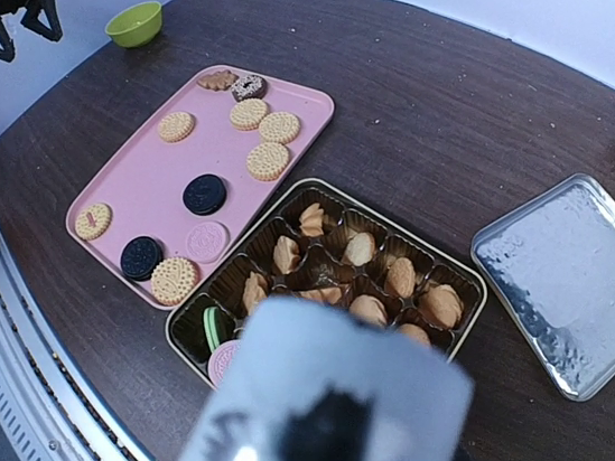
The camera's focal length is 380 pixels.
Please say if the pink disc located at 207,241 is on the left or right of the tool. left
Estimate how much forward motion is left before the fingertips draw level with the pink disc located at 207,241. roughly 24.4cm
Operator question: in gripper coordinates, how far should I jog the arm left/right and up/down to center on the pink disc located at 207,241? left by 12.6cm / down by 8.5cm
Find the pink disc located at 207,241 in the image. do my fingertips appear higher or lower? lower
